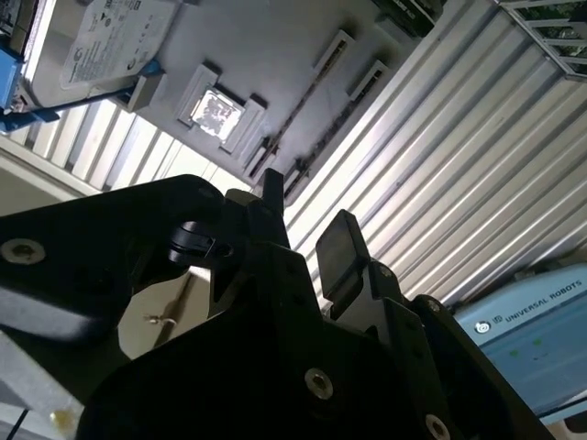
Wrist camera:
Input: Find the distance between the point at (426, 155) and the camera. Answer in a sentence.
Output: I'd say 33.9 centimeters.
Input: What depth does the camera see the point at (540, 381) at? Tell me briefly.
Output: 42.4 centimeters from the camera.
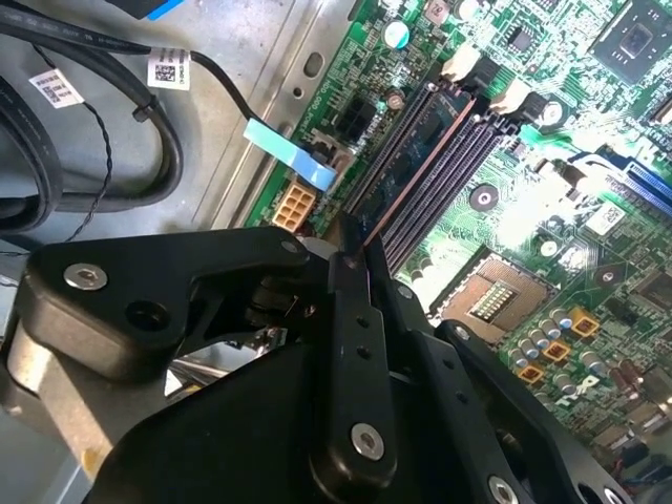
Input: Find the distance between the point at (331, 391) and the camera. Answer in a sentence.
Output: I'd say 7.0 centimeters.
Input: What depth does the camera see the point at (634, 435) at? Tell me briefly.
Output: 23.3 centimeters from the camera.
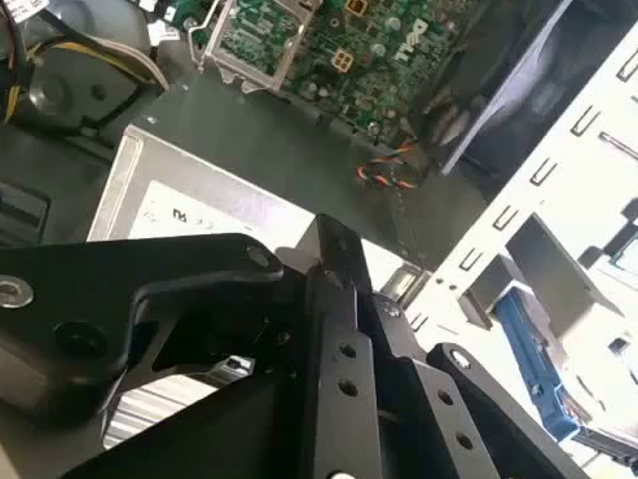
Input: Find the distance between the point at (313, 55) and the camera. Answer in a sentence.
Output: I'd say 32.3 centimeters.
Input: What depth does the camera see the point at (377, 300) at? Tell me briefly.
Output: 12.4 centimeters from the camera.
